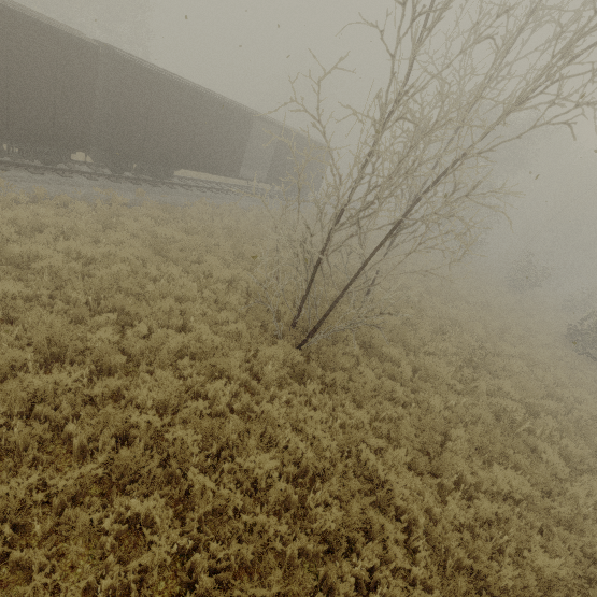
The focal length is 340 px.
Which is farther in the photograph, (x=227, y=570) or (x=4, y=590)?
(x=227, y=570)

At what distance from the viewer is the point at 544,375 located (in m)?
14.1

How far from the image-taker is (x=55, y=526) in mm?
4180

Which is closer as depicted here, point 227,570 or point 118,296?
point 227,570

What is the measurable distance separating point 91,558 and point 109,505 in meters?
0.55

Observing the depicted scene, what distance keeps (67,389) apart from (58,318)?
1.45 metres

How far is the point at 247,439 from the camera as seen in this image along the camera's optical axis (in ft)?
18.0

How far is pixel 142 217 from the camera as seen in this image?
44.3ft

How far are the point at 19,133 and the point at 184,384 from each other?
1116 cm

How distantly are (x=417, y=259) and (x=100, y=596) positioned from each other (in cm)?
2525

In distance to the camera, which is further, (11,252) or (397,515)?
(11,252)

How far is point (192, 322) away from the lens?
8.41 meters

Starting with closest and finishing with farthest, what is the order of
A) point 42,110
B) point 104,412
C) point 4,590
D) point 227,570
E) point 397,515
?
point 4,590 → point 227,570 → point 104,412 → point 397,515 → point 42,110

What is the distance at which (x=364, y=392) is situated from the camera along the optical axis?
806 cm

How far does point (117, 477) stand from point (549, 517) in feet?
25.2

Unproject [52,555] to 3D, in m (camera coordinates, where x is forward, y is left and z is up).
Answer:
(3.89, 2.80, -2.92)

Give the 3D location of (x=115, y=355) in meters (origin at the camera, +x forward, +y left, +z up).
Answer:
(6.50, 3.46, -1.08)

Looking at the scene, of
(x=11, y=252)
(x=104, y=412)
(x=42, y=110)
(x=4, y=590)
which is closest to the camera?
(x=4, y=590)

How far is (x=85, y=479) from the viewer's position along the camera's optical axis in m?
4.41

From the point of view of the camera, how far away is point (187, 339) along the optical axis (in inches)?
290

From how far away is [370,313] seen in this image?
1315cm
